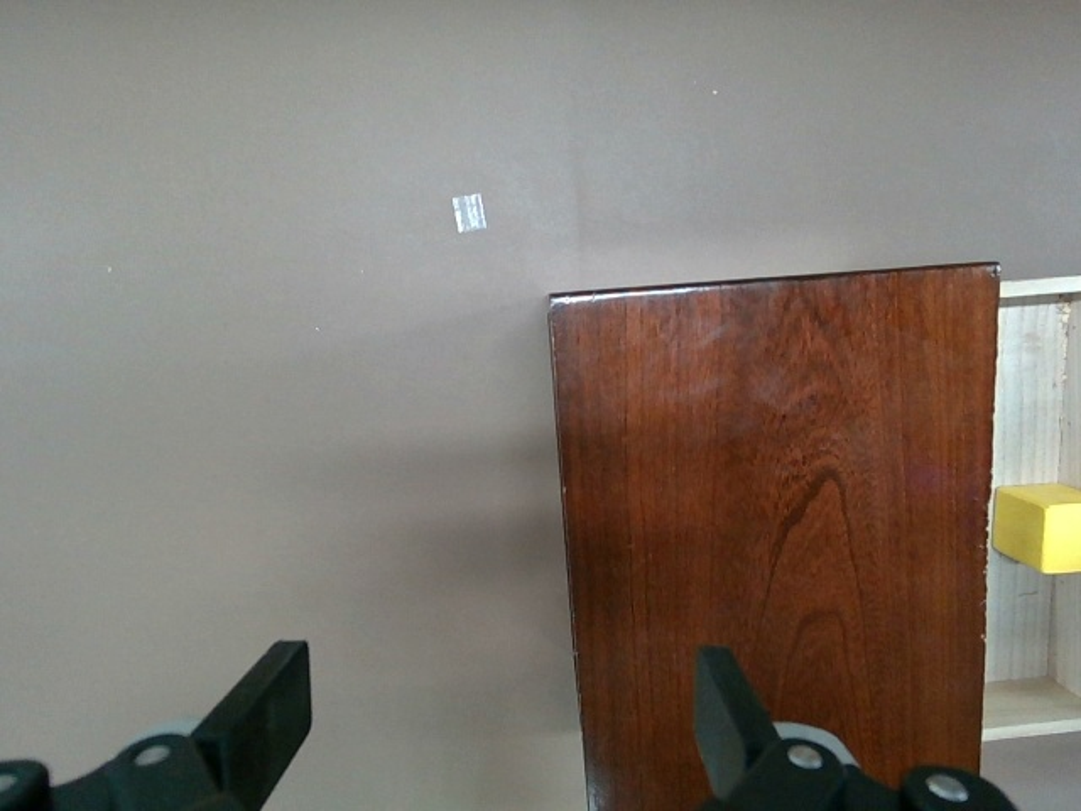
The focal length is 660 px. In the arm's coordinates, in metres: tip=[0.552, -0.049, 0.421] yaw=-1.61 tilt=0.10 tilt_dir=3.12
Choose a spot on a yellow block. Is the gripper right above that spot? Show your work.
Yellow block: pixel (1037, 516)
Where the gripper would land: (532, 391)
Error right in the image ~ 0.348 m
Error up in the image ~ -0.069 m
Image right, in the arm's axes = (cos(yaw), sin(yaw)) = (cos(-1.61), sin(-1.61)) = (-0.039, -0.999)
Image up, in the arm's axes = (-sin(yaw), cos(yaw)) = (0.999, -0.039)
Move = error right * image right + error up * image up = 0.348 * (-0.039, -0.999) + (-0.069) * (0.999, -0.039) = (-0.083, -0.345) m
Goal = tip + move = (0.552, -0.049) + (-0.083, -0.345) = (0.469, -0.394) m
Length of the move = sqrt((-0.083)**2 + (-0.345)**2) = 0.355 m
Lined up (within 0.02 m)? 0.355 >= 0.02, so no
